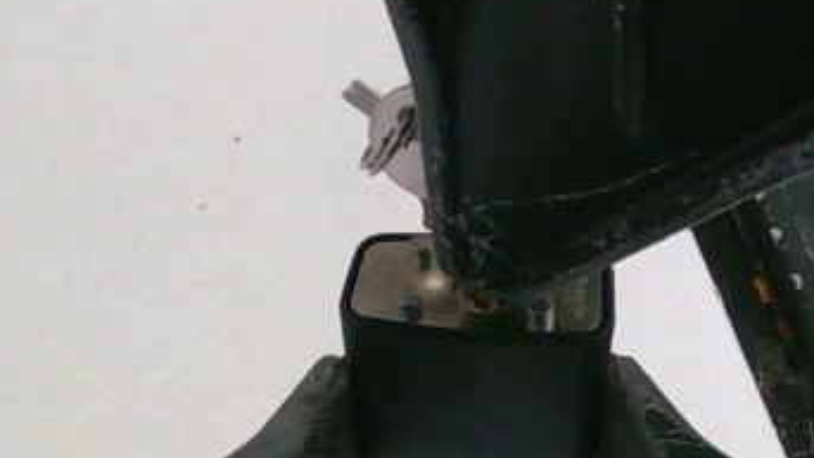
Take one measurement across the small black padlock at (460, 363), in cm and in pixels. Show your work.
Physical size ≈ 3.3 cm
Edge pixels: (344, 352), (606, 378)
Apparent size = sqrt((606 - 344)^2 + (378 - 352)^2) = 263 px
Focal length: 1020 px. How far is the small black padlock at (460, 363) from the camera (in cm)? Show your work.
Depth = focal length * physical size / apparent size = 1020 * 3.3 / 263 = 12.8 cm
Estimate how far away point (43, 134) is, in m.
0.293
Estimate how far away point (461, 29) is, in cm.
9.5
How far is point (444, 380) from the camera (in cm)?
12.7
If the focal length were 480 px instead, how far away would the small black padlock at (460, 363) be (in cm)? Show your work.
Depth = focal length * physical size / apparent size = 480 * 3.3 / 263 = 6.0 cm
